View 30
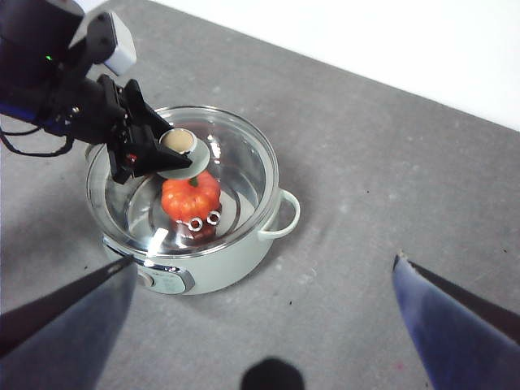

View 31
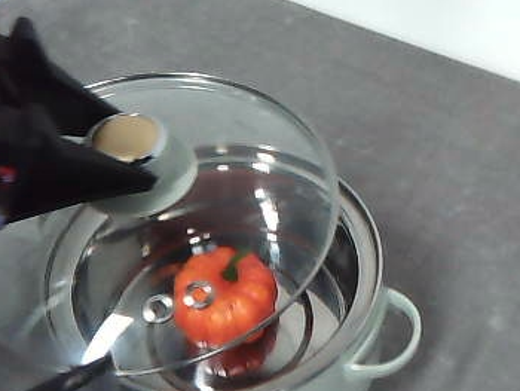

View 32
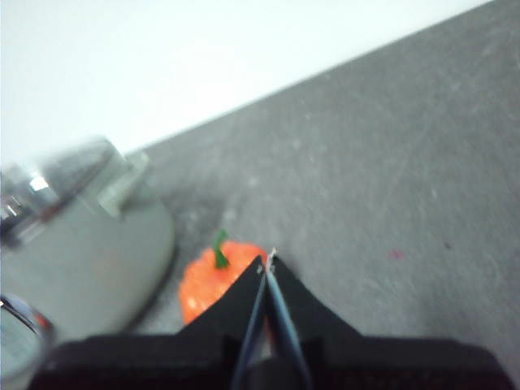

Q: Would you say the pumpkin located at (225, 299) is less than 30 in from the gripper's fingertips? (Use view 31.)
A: yes
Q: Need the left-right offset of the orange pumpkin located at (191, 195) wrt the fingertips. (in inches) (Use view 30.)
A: left by 3.9 in
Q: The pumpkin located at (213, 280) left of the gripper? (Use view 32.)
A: yes
